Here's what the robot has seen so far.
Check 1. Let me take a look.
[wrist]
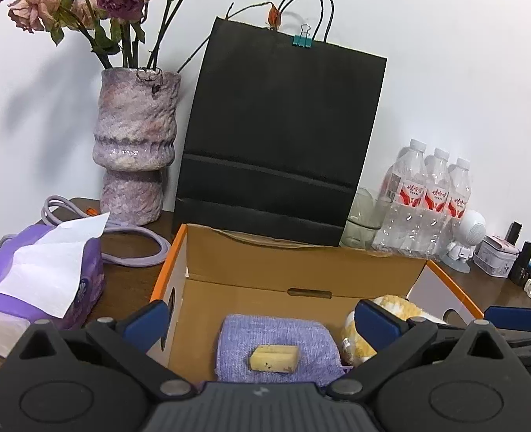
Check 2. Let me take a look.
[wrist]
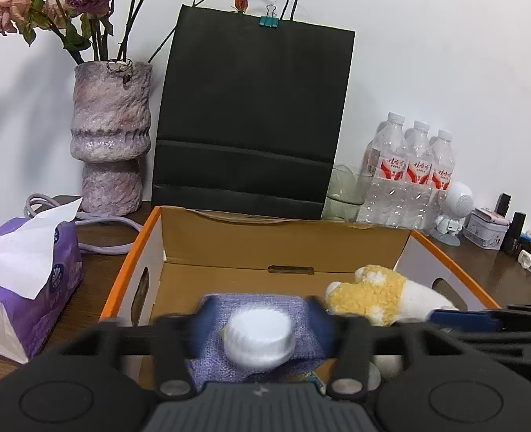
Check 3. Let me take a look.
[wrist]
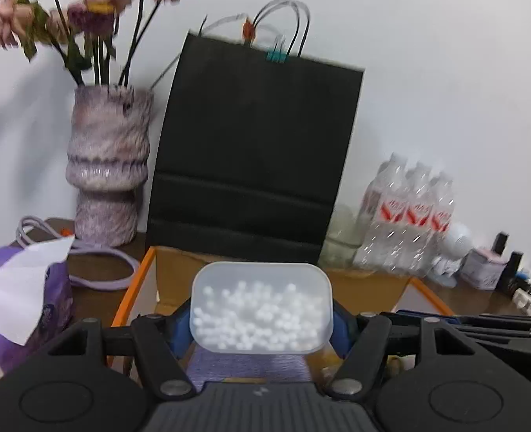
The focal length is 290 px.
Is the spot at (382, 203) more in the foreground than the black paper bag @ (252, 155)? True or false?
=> false
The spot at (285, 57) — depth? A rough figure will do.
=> 36 centimeters from the camera.
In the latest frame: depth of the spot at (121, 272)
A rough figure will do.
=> It's roughly 35 centimeters from the lens.
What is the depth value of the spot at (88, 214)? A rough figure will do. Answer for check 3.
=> Around 38 centimeters.
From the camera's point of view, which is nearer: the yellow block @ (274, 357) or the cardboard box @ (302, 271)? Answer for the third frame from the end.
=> The closer one is the yellow block.
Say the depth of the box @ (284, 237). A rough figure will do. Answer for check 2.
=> 34 centimeters, roughly.
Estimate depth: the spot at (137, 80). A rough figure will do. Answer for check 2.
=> It's roughly 36 centimeters from the lens.
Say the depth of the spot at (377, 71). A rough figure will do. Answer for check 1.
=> The spot at (377, 71) sits about 35 centimeters away.
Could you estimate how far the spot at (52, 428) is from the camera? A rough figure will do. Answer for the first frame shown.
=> Roughly 3 centimeters from the viewpoint.
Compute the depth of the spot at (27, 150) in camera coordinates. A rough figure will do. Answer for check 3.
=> 43 centimeters, roughly.
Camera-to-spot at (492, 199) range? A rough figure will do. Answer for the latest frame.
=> Maybe 57 centimeters.
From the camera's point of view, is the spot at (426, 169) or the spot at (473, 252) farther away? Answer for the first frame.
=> That's the spot at (473, 252).
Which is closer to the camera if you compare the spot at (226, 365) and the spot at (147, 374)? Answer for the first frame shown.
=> The spot at (147, 374) is closer.
